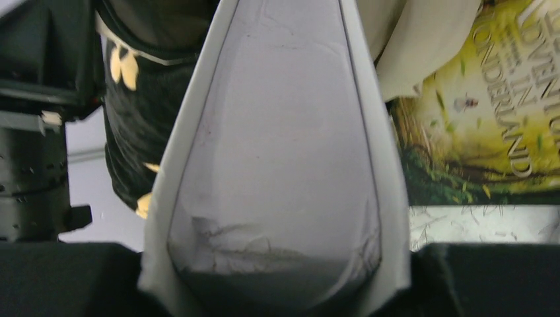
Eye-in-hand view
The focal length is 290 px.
Input: For this image, determine the depth of the white book at (277, 132). (in centimetres) Just the number.
Output: 8.6
Input: Estimate how far from the lens pixel (292, 100) is. (in centimetres) Just the number.
Output: 9.2
Input: Report the depth value at pixel (490, 150). (in centimetres) Just the number.
Output: 18.4
Input: Which has the lower depth value, pixel (531, 175) or pixel (438, 133)?
Output: pixel (531, 175)
Input: Can you tell how far pixel (74, 139) is from the camera? (in centimetres) Just the number.
Output: 74.9
Input: Measured from the camera, is pixel (124, 98) farther than pixel (484, 105)? Write 1 for yes and 0 for no.
Output: 1
